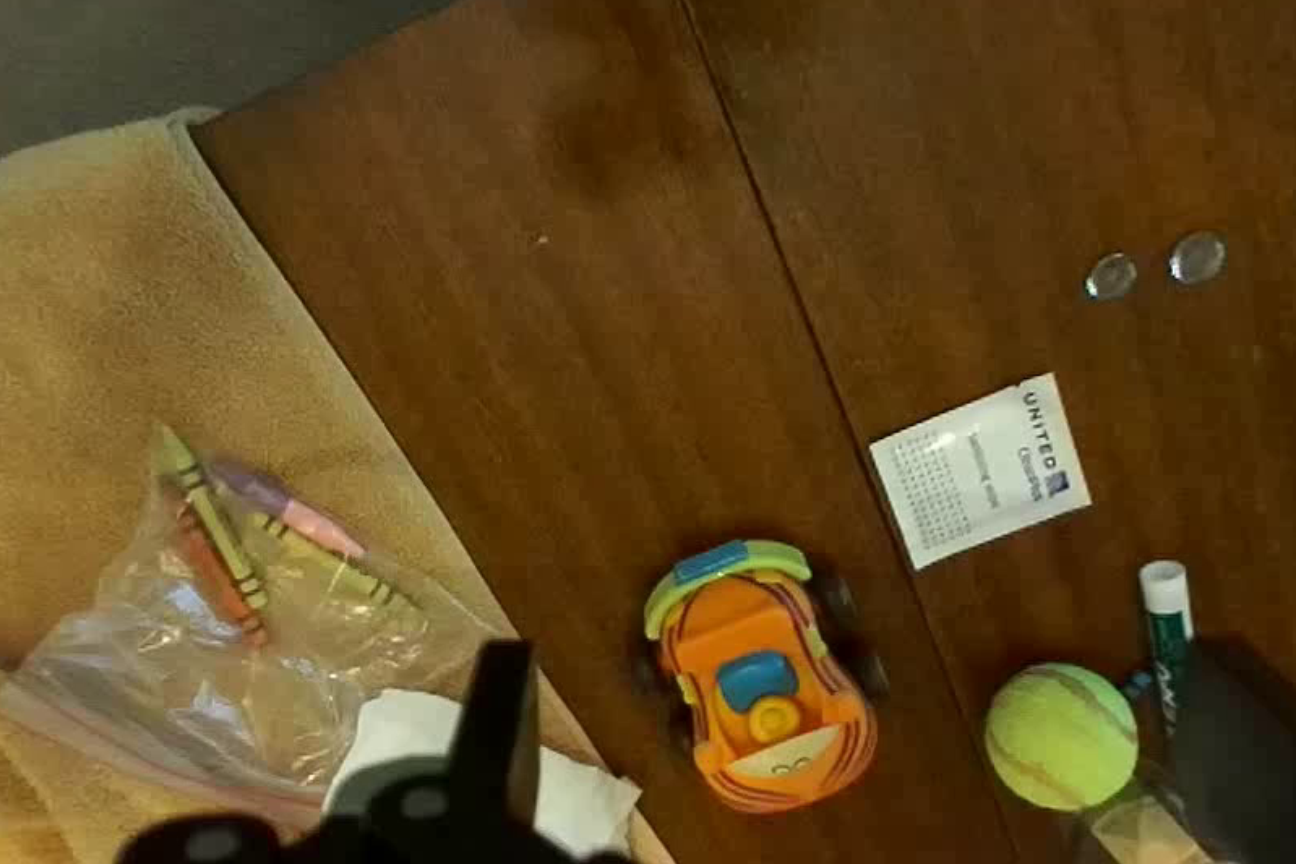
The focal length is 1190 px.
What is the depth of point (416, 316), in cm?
47.7
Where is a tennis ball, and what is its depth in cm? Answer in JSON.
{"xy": [1059, 727], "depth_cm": 50.3}
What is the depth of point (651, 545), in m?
0.517
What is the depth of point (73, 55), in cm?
112.5
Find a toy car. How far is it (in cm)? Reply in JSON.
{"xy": [779, 705], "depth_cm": 49.0}
